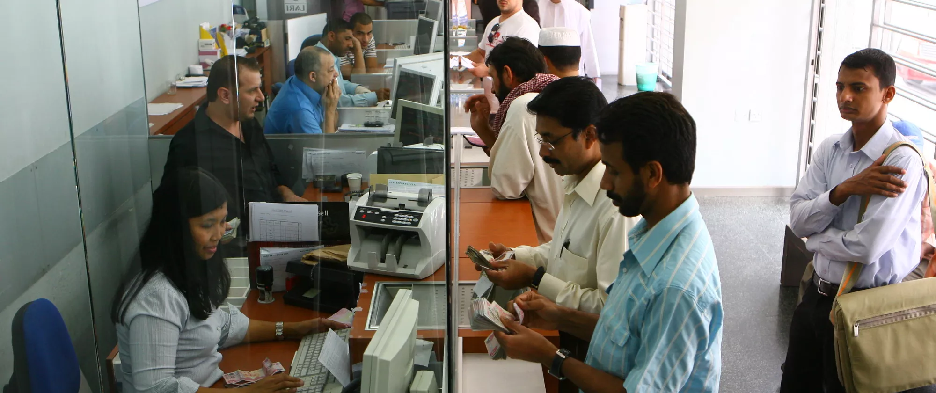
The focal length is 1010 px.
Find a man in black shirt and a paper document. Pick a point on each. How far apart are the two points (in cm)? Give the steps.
Man in black shirt: pixel (231, 141), depth: about 332.1 cm
Paper document: pixel (283, 221), depth: about 345.2 cm
Offset across the image: about 30.6 cm
Depth offset = 345.2 - 332.1 = 13.1 cm
Straight-line distance = sqrt(offset across the image^2 + depth offset^2) = sqrt(30.6^2 + 13.1^2) = 33.3 cm
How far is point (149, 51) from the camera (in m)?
3.278
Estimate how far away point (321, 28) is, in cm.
327.5
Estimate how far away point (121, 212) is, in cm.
330.1
